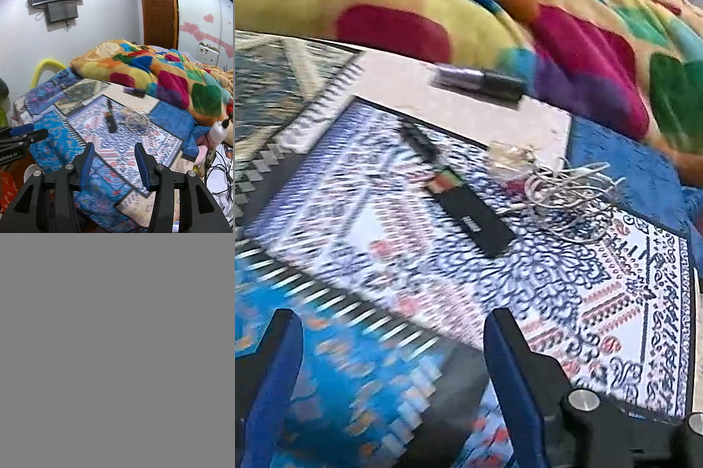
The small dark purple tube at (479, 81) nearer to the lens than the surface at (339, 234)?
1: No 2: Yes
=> 1: No
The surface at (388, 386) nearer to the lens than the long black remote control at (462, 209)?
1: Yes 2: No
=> 1: Yes
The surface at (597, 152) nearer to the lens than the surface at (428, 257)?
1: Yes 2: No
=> 2: No
